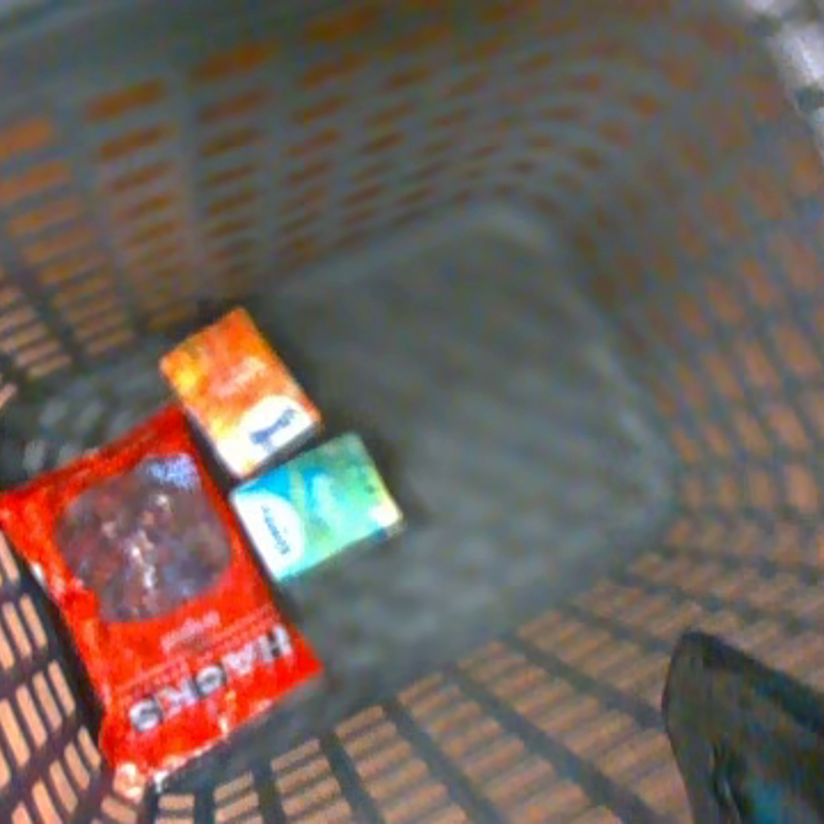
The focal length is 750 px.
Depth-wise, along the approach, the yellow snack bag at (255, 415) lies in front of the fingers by 280 mm.
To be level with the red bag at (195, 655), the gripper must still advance 209 mm.
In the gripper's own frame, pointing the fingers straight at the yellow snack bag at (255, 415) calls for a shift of 26 mm left and 101 mm down.
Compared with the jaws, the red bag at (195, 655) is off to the left.
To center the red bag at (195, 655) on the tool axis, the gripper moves 54 mm left and 200 mm down.
